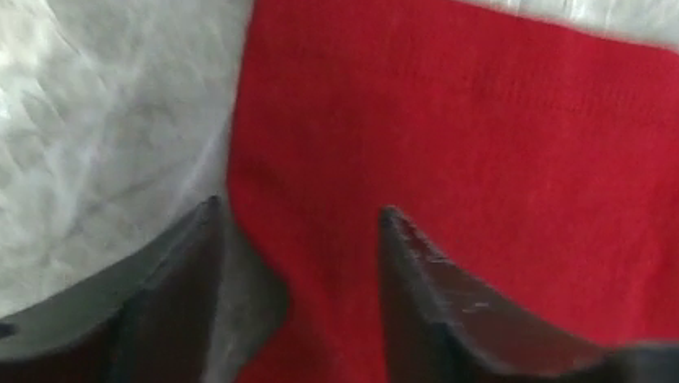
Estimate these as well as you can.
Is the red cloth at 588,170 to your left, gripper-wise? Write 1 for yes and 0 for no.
0
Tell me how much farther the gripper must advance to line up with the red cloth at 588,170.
Something like 43 millimetres.
